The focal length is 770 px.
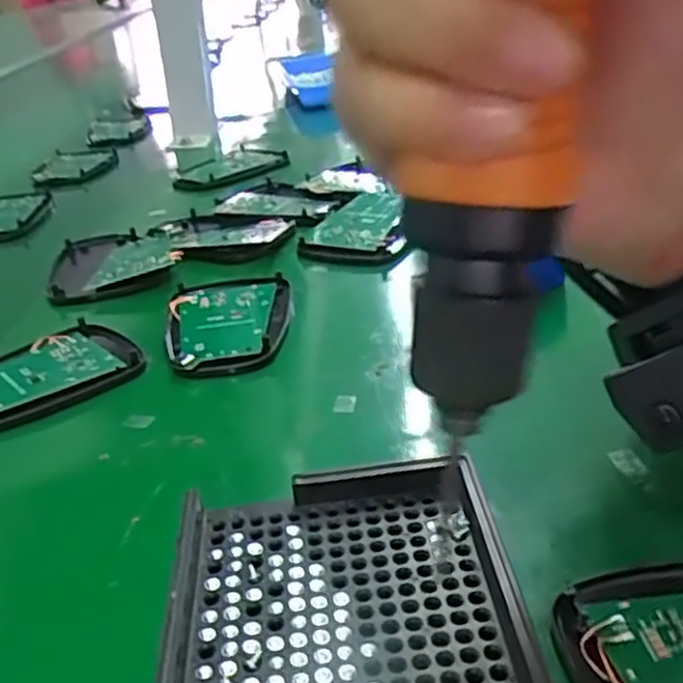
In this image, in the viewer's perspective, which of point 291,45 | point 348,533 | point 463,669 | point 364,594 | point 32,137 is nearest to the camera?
point 463,669

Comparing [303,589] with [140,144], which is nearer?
[303,589]

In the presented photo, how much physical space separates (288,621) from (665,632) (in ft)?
0.321

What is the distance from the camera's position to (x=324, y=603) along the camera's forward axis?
20.6 cm

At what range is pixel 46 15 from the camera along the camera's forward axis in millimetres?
2202

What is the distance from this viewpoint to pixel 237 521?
0.237m

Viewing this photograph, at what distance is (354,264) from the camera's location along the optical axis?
1.479 ft

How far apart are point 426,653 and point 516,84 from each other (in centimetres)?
13.4

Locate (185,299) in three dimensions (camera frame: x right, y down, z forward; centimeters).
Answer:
(-8.3, -2.2, 41.2)

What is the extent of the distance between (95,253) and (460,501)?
1.163 feet

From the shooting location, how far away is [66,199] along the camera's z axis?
0.648m

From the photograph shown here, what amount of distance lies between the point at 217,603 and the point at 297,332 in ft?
0.780

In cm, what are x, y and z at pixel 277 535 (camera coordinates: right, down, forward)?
(-2.0, 5.9, 23.1)

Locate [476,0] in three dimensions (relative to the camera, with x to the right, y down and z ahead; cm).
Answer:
(2.1, -5.3, 12.3)

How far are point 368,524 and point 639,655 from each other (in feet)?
0.270

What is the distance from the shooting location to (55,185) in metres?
0.661

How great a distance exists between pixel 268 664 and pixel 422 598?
4.4 centimetres

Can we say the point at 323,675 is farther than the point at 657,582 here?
No

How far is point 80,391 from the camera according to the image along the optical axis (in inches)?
13.50

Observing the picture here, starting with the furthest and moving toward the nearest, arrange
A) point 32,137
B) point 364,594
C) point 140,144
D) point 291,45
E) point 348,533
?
point 291,45 → point 32,137 → point 140,144 → point 348,533 → point 364,594

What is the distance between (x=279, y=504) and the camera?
0.792ft

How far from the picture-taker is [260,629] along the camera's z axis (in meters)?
0.200

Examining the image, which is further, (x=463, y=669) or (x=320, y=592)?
(x=320, y=592)
